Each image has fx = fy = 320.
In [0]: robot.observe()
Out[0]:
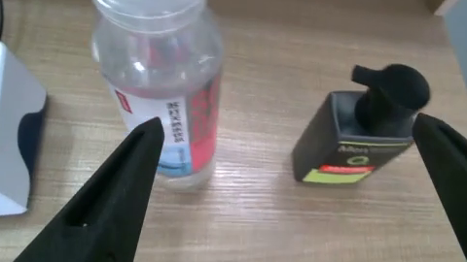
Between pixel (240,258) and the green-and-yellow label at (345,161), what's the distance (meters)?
0.111 meters.

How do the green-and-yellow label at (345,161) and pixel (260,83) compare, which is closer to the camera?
The green-and-yellow label at (345,161).

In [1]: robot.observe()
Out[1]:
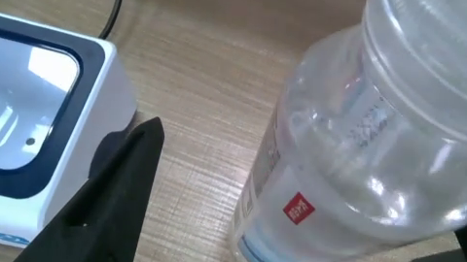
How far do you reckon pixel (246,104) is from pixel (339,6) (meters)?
0.165 meters.

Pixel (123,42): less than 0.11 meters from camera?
No.

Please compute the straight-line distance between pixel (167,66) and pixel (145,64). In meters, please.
0.016 meters.

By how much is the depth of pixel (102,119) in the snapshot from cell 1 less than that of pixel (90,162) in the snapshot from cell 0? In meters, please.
0.088 meters.

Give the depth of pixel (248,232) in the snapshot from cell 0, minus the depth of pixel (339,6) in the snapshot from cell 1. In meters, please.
-0.067 meters.

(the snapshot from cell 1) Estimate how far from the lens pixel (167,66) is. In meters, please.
0.252 meters.

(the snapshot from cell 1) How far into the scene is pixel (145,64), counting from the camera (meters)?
0.250 meters.

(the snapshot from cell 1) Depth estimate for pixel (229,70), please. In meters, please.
0.259 meters.

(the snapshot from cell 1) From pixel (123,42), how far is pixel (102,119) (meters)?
0.105 meters.

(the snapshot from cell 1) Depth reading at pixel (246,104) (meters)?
0.246 meters.

